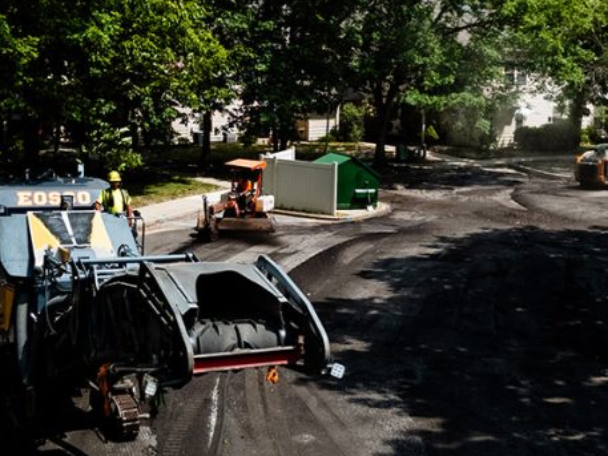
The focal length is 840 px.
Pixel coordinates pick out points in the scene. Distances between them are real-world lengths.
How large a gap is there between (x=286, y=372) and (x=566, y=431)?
14.0 feet

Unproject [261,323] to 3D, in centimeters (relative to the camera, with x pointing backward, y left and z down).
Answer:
(-815, 42, 92)

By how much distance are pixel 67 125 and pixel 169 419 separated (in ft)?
36.8

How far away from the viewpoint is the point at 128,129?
29.0 meters

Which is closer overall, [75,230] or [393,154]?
[75,230]

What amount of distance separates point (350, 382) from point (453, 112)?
39.6 meters

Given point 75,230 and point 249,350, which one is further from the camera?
point 75,230

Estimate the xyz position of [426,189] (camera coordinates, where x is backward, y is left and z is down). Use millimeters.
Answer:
(-35856, -5221, -1685)

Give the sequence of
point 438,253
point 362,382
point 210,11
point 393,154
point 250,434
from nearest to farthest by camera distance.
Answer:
point 250,434 < point 362,382 < point 438,253 < point 210,11 < point 393,154

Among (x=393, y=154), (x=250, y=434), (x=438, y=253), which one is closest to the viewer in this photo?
(x=250, y=434)

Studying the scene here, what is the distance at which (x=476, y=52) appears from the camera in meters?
37.2

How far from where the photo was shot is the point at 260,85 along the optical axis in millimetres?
34641

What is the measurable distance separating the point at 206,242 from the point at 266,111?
12441mm

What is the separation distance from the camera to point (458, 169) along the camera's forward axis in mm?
43006

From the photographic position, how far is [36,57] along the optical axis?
15.6 metres

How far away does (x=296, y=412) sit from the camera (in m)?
12.1

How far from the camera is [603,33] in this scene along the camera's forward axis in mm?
47338

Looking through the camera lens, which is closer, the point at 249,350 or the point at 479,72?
the point at 249,350

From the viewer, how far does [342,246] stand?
23805 mm

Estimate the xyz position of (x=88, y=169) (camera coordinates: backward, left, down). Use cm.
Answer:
(-2677, 696, -191)

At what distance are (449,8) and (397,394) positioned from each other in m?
27.1

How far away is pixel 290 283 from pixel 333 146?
41503 mm

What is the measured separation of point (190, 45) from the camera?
72.4 feet
